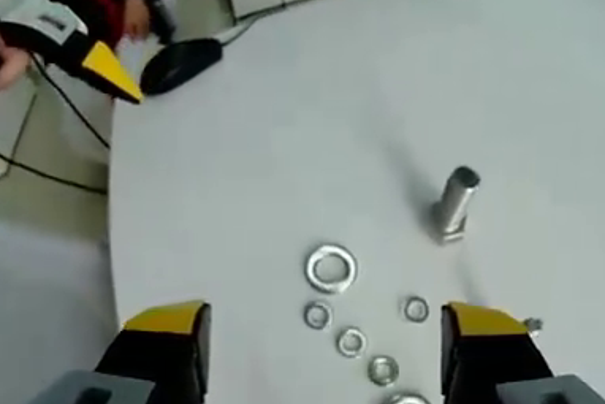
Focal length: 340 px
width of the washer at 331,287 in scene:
0.03 meters
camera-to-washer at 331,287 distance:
0.22 meters
